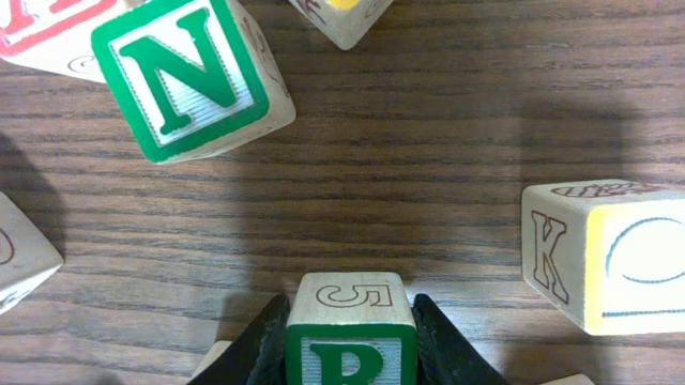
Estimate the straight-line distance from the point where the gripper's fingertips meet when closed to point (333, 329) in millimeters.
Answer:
21

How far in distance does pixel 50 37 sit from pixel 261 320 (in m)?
0.071

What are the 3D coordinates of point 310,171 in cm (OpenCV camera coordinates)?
(-1.0, -0.6, 10.0)

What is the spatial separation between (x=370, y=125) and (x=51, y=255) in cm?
10.4

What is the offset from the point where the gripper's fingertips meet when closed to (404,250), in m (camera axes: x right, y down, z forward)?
(0.018, -0.017, 0.007)

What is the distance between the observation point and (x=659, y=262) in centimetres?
7.0

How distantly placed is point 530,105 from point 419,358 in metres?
0.072

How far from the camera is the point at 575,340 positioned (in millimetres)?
105

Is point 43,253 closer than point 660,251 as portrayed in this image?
No

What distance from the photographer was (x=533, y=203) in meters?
0.093

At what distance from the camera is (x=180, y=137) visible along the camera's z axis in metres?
0.070

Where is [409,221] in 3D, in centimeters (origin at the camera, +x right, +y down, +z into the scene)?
(1.9, 0.8, 10.1)

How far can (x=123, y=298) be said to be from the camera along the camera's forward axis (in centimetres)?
10.9

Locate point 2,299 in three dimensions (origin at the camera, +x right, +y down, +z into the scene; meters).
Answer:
(-0.095, 0.030, 0.096)

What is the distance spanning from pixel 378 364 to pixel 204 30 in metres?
0.077

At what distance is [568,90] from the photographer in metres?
0.093

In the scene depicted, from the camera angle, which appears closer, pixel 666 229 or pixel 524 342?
pixel 666 229

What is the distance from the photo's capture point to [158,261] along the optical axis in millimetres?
106

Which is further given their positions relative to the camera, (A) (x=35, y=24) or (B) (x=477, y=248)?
(B) (x=477, y=248)

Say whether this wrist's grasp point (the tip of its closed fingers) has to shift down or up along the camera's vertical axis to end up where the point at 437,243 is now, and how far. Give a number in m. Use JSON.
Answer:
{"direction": "up", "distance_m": 0.019}

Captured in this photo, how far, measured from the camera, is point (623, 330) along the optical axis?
7.4cm

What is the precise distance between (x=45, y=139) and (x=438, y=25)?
11.6cm

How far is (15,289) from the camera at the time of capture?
0.095 metres

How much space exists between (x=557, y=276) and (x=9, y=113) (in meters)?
0.155

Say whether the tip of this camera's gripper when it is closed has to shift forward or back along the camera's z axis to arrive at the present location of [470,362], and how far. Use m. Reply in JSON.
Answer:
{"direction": "back", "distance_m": 0.035}
